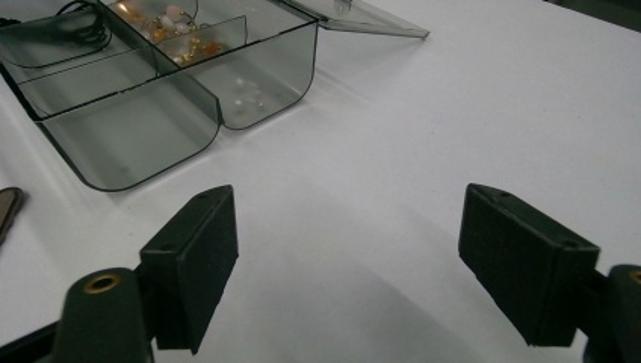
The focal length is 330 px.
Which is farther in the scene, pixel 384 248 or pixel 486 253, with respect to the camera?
pixel 384 248

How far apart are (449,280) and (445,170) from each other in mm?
59

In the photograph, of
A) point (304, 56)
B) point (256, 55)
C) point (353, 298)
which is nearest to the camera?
point (353, 298)

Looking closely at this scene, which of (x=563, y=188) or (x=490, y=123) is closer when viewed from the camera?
(x=563, y=188)

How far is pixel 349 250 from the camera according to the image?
12.9 cm

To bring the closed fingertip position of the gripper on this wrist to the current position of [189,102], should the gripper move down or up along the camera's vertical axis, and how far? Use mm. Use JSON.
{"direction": "up", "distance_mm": 39}

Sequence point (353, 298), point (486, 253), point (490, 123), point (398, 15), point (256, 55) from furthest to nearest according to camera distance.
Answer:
point (398, 15)
point (490, 123)
point (256, 55)
point (353, 298)
point (486, 253)

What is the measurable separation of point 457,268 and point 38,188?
0.573ft

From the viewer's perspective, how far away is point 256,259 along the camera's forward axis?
0.407 ft

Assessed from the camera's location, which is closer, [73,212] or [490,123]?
[73,212]

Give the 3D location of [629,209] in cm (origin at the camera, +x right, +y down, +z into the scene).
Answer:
(14.6, 1.3, 15.4)

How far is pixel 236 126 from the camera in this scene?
16.1 cm

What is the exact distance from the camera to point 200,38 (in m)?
0.187

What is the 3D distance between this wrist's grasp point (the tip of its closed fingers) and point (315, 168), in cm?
4.7

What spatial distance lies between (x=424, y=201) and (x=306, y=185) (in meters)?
0.054

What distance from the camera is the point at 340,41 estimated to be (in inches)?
9.47

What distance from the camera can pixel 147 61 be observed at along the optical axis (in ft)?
0.584

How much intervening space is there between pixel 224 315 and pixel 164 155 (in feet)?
0.238

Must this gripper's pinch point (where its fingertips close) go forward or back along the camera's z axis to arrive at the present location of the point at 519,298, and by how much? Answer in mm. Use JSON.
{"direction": "back", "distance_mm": 42}

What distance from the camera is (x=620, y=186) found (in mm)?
164

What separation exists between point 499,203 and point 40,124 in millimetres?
132

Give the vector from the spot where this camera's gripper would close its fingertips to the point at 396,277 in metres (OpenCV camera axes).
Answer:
(0.020, 0.030, 0.011)

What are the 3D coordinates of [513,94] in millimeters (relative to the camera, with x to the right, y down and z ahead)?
(125, -56, 212)

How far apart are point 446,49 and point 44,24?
0.849 ft

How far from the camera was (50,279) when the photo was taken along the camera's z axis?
0.113m

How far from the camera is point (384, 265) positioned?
126 mm

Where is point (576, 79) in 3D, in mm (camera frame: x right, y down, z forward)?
(182, -72, 231)
